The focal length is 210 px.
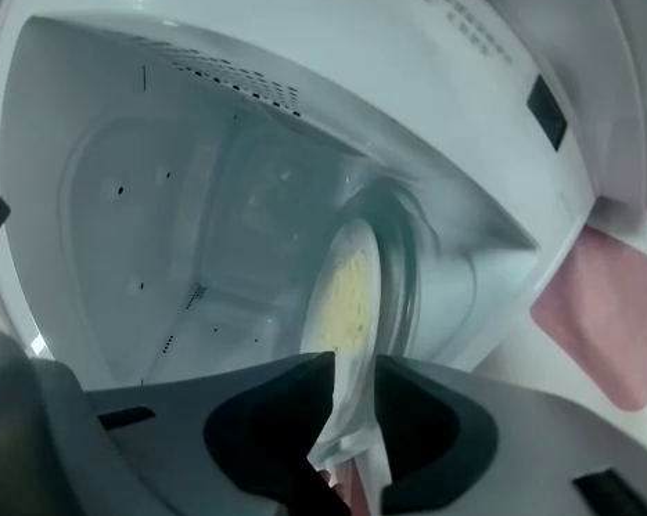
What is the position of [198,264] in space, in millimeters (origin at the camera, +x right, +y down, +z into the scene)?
(-189, 12, 300)

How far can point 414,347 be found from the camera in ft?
0.324

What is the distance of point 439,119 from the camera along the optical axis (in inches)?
1.20

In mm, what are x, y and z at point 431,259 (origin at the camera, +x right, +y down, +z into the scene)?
(58, 1, 102)

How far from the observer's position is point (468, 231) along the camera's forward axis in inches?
3.14

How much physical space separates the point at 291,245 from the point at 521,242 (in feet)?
0.958

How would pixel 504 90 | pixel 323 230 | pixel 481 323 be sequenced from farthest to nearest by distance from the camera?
pixel 323 230 > pixel 481 323 > pixel 504 90

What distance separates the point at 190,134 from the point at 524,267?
0.810ft

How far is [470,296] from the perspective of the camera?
0.078 m

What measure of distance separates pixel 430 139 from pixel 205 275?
1.192 feet

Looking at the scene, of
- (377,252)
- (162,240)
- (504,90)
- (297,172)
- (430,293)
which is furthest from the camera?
(297,172)

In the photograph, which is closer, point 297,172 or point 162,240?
point 162,240

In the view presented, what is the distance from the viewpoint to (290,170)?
26.3cm

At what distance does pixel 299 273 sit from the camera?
34.6 centimetres

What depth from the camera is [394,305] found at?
114mm

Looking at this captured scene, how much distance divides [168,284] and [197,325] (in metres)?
0.082

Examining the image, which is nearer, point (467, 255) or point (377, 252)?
point (467, 255)

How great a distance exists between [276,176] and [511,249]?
26.7 centimetres

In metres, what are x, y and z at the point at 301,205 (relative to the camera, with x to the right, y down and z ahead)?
(-0.032, -0.074, 0.291)

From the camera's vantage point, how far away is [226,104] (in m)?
0.169

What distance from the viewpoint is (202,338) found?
0.274m

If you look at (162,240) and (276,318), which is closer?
(162,240)

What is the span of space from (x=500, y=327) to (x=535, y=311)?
31 millimetres
